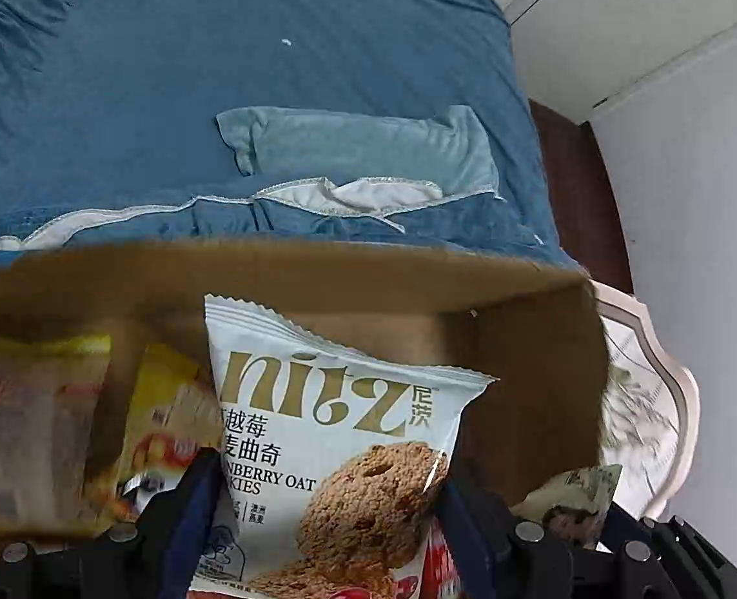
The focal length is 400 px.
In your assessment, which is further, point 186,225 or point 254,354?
point 186,225

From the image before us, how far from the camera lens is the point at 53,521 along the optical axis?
127 millimetres

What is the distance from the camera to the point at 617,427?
26.9 cm

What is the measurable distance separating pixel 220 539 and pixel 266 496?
0.02 metres

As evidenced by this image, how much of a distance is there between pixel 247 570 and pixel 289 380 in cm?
5.7

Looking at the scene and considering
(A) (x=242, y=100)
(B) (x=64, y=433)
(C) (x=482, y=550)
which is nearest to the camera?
(C) (x=482, y=550)

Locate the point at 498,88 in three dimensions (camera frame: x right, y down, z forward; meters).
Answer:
(0.332, -0.526, 0.851)

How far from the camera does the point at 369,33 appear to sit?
75.2 centimetres

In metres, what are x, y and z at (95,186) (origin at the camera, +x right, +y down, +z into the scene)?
(-0.397, -0.183, 0.476)

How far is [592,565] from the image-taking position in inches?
2.45

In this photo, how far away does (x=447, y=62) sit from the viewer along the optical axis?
32.07 inches

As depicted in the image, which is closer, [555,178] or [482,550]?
[482,550]

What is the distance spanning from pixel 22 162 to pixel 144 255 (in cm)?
60.4

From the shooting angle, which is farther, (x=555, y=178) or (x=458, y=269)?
(x=555, y=178)

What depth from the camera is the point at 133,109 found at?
53.0 cm

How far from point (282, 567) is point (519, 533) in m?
0.07

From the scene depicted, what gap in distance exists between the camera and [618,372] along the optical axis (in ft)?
1.01

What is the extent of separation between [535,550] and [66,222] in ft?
1.82

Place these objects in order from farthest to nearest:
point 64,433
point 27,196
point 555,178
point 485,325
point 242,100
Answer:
point 555,178
point 242,100
point 27,196
point 485,325
point 64,433

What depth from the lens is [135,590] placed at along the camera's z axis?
0.160 ft

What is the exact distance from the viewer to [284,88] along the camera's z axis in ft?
2.12

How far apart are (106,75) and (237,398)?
73.7cm

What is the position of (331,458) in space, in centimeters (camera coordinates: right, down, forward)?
(-0.9, 4.0, 9.4)
